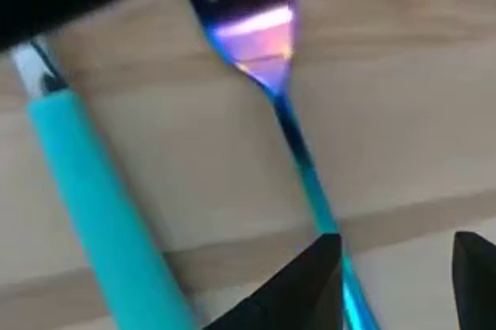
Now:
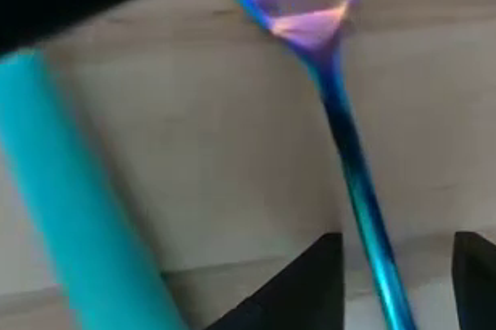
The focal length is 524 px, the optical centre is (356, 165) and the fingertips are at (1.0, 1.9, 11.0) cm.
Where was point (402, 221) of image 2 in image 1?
[343, 203]
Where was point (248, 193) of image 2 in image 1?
[227, 189]
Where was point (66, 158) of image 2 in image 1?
[94, 167]
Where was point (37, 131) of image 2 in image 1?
[73, 148]
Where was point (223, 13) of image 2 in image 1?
[202, 57]
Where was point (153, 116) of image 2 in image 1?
[155, 135]
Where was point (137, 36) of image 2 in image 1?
[142, 76]
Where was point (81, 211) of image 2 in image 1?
[105, 205]
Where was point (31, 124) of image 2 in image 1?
[68, 144]
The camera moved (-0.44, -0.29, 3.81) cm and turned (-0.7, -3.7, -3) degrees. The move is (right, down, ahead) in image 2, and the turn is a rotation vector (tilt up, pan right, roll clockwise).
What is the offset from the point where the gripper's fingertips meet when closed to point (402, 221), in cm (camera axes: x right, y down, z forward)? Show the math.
In image 1: (343, 203)
Lens distortion: small
Without the rotation = (343, 203) rotated by (0.7, 3.7, 3) degrees = (375, 197)
Parallax in x = 375 - 402 = -27 px
Pixels from centre = 375 - 356 = 19 px
Depth = (focal length × move right - pixels from centre × move ahead) / parallax = (524 × (-0.44) - 19 × 3.81) / (-27) = (-230.56 - 72.39) / (-27) = -302.95 / (-27) = 11.2 cm
Right of the camera = (x - centre x) × depth / focal length = (402 - 356) × 11.2 / 524 = 1.0 cm
Down from the camera = (y - centre y) × depth / focal length = (221 - 165) × 11.2 / 524 = 1.2 cm
Offset = (right, down, depth) - fingertips = (1.0, 1.2, 11.2) - (1.0, 1.9, 11.0) = (0.0, -0.7, 0.2) cm
Between the fingers? yes
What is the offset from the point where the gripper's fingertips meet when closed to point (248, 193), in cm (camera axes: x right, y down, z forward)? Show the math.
In image 1: (227, 189)
Lens distortion: small
Without the rotation = (227, 189) rotated by (0.7, 3.7, 3) degrees = (262, 176)
Parallax in y = 176 - 193 = -17 px
Pixels from centre = 176 - 165 = 11 px
Depth = (focal length × move down - pixels from centre × move ahead) / parallax = (524 × (-0.29) - 11 × 3.81) / (-17) = (-151.96 - 41.91) / (-17) = -193.87 / (-17) = 11.4 cm
Right of the camera = (x - centre x) × depth / focal length = (248 - 356) × 11.4 / 524 = -2.3 cm
Down from the camera = (y - centre y) × depth / focal length = (193 - 165) × 11.4 / 524 = 0.6 cm
Offset = (right, down, depth) - fingertips = (-2.3, 0.6, 11.4) - (1.0, 1.9, 11.0) = (-3.3, -1.3, 0.4) cm
Between the fingers? maybe
